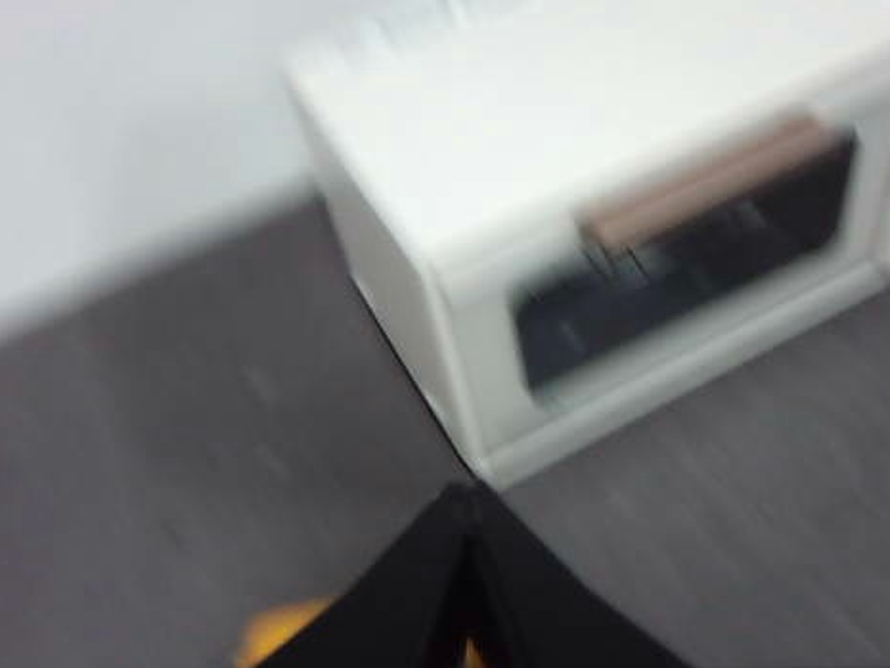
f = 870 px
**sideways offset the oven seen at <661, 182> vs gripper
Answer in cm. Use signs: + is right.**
9.3

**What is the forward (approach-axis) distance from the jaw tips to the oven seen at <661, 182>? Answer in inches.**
12.4

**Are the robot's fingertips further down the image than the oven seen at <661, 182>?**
yes

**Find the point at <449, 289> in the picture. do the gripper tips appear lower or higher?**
lower

